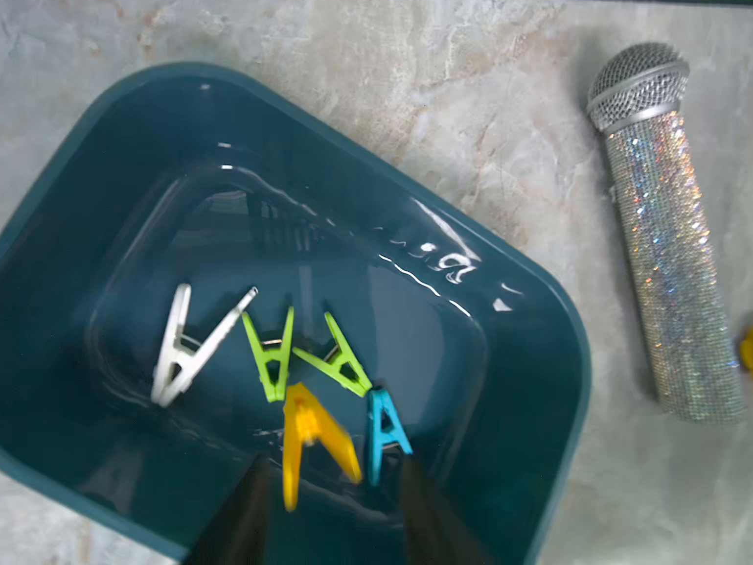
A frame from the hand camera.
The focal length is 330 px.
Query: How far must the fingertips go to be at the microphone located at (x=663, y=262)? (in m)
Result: Approx. 0.251 meters.
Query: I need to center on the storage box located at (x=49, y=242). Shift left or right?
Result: Left.
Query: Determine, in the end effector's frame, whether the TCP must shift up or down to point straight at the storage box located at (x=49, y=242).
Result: Up.
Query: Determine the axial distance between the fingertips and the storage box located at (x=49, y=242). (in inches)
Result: Approx. 2.5 inches.
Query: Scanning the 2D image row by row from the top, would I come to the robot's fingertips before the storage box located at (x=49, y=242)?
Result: No.
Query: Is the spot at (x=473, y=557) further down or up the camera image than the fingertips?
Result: Down.
